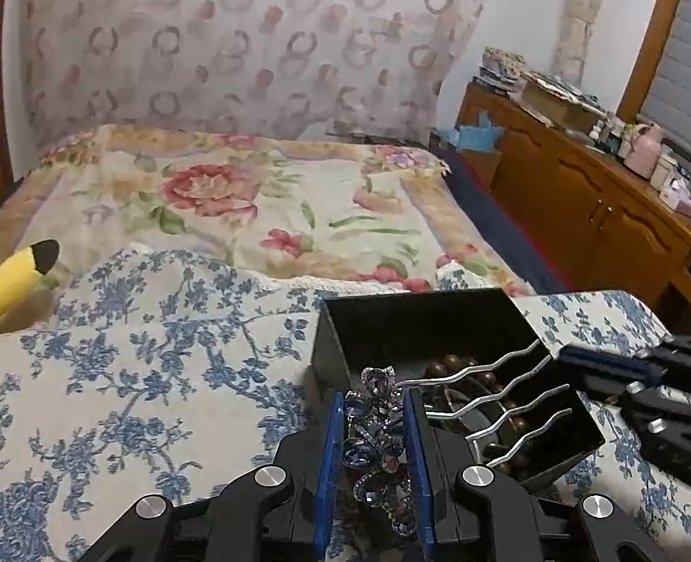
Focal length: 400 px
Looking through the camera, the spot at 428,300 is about 24 cm away.
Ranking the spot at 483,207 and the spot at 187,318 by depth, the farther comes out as the spot at 483,207.
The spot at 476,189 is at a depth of 124 cm.
